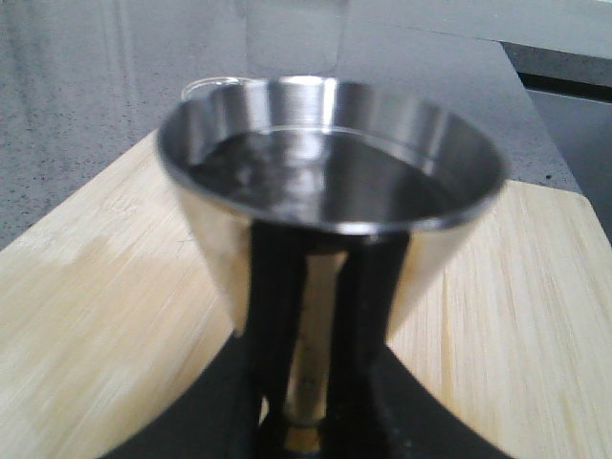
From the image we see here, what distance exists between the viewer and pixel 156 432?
0.062m

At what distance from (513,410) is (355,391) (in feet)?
0.378

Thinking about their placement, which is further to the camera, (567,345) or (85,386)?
(567,345)

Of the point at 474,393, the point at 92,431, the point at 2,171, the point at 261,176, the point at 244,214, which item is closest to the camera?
the point at 244,214

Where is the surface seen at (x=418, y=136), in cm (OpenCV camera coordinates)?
(2.4, -1.6, 10.1)

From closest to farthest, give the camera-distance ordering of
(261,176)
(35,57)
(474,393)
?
(261,176) < (474,393) < (35,57)

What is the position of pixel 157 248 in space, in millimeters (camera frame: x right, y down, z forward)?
(-69, 17, 218)

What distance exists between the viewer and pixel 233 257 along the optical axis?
63 mm

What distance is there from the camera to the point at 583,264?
0.787 feet

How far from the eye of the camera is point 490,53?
25.31 inches

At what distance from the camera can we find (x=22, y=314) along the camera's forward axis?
0.180 metres

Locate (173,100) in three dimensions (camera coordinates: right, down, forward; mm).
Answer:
(-112, -92, 398)

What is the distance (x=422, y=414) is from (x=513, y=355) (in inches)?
5.48

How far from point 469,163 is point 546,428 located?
0.120 m

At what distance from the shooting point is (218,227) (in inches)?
2.40

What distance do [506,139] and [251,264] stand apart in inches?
15.77

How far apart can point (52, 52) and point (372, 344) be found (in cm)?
49.4

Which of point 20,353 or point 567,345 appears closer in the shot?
point 20,353

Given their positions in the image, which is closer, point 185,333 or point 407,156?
point 407,156

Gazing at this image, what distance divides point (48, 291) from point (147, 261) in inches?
1.55

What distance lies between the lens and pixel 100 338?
0.175 meters

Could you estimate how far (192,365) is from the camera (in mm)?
170

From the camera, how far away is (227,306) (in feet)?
0.248
